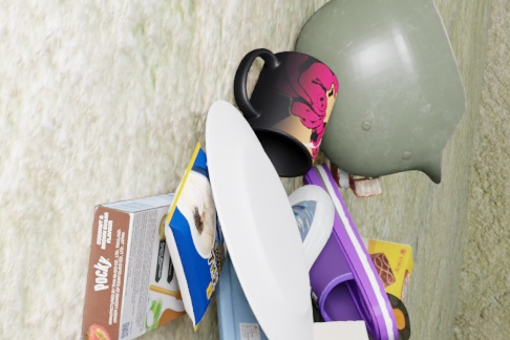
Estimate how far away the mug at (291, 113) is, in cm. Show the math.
Edges: (286, 51), (285, 177)
Physical size: about 12.7 cm
Apparent size = sqrt((286 - 285)^2 + (177 - 51)^2) = 126 px
Focal length: about 960 px
Distance = focal length * physical size / apparent size = 960 * 12.7 / 126 = 96.8 cm
